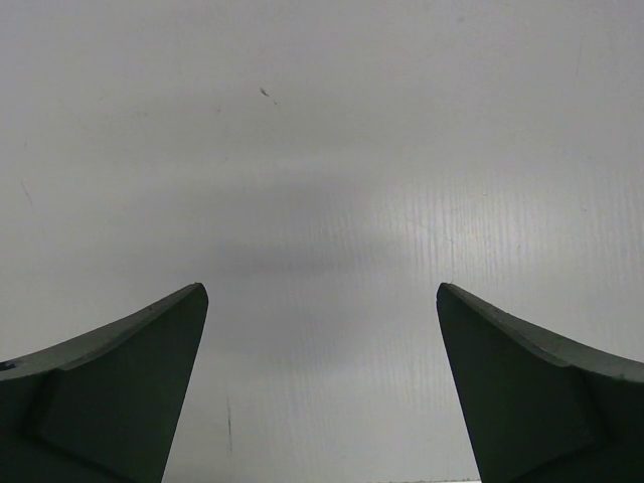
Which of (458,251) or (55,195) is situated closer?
(458,251)

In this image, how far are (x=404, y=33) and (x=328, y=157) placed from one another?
9.5 centimetres

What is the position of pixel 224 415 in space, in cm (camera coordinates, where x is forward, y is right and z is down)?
(28.4, -5.8, 11.3)

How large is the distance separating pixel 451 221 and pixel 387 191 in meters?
0.046

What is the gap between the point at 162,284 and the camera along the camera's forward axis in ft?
0.926

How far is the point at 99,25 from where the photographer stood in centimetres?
27.7

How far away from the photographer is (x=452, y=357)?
0.133 meters

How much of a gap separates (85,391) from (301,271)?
0.196 m

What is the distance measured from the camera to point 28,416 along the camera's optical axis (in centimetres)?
6.4

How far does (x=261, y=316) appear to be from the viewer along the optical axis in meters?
0.276

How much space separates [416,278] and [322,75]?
0.486 feet

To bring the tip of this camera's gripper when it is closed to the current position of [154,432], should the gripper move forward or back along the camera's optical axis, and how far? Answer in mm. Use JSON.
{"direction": "back", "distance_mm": 41}

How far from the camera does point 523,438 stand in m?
0.085

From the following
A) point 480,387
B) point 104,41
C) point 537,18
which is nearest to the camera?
point 480,387

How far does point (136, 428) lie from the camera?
9.8 cm

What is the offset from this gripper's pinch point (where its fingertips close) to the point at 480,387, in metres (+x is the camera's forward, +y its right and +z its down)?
(-0.041, 0.050, 0.019)

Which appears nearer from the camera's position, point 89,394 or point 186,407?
point 89,394

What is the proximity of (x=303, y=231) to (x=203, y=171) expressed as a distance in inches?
3.17

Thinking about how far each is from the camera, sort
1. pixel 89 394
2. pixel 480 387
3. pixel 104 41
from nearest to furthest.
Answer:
pixel 89 394
pixel 480 387
pixel 104 41

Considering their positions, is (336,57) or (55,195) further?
(55,195)

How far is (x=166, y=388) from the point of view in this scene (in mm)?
116

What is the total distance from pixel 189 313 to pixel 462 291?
0.301 ft

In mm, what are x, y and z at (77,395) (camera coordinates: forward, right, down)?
(76, -43, 26)

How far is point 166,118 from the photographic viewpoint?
0.275 metres

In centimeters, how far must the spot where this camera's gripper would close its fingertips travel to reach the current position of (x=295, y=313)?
12.5

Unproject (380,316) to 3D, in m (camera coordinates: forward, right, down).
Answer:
(0.266, 0.049, 0.041)

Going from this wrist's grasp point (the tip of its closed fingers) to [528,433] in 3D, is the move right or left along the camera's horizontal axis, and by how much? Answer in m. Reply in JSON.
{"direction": "right", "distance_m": 0.049}
